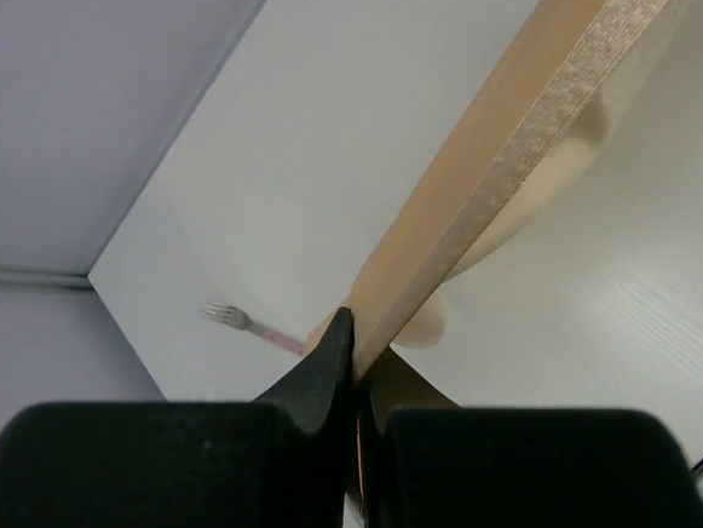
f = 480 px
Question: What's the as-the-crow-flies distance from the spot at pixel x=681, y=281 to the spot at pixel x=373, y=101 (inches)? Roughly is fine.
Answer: 14

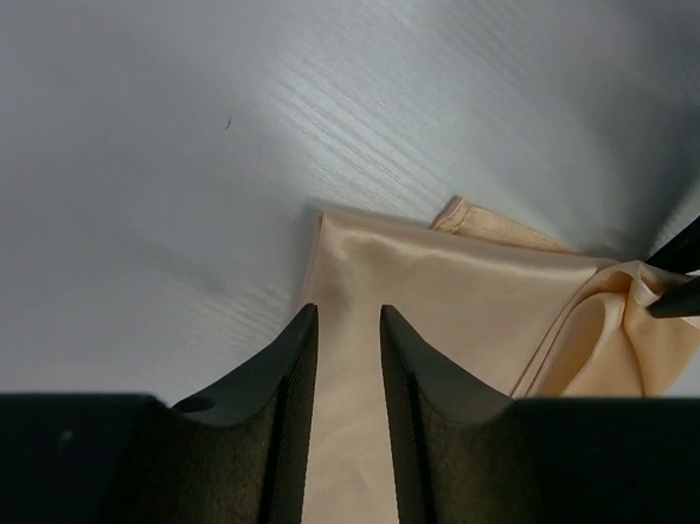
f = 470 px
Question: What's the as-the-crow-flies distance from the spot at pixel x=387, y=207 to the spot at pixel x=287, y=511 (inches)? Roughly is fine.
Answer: 4

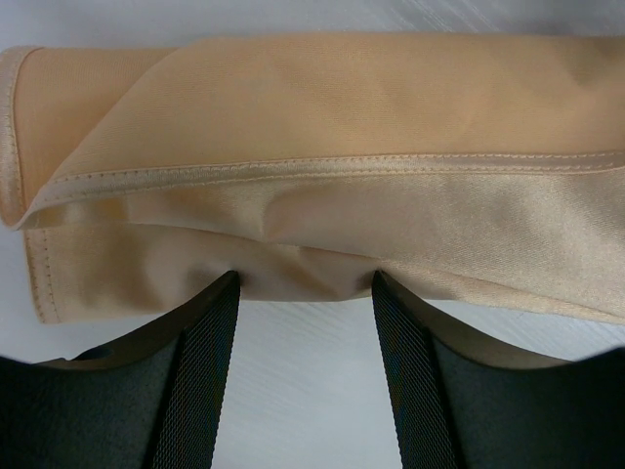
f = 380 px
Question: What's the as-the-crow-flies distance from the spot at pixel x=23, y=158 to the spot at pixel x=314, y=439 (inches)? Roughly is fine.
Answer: 7

